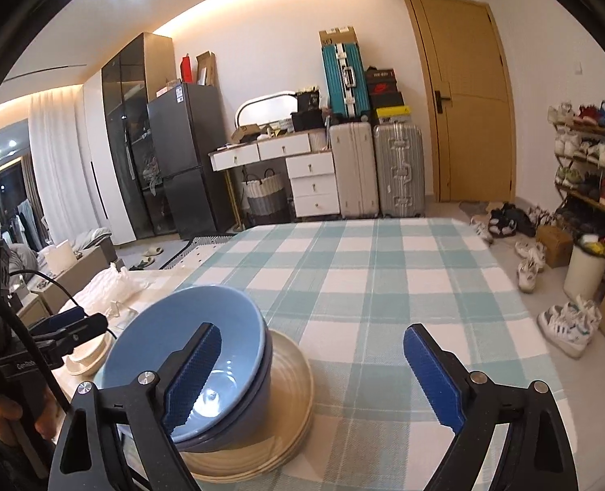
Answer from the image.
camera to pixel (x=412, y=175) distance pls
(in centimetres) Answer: approx. 171.6cm
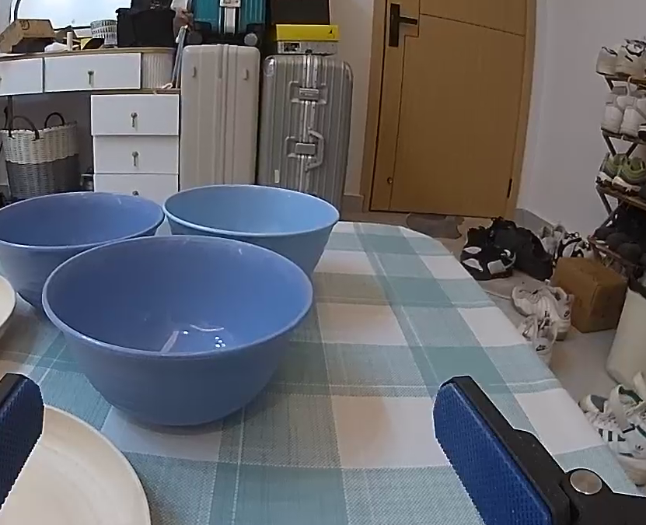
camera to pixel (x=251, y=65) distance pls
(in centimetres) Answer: approx. 174.8cm
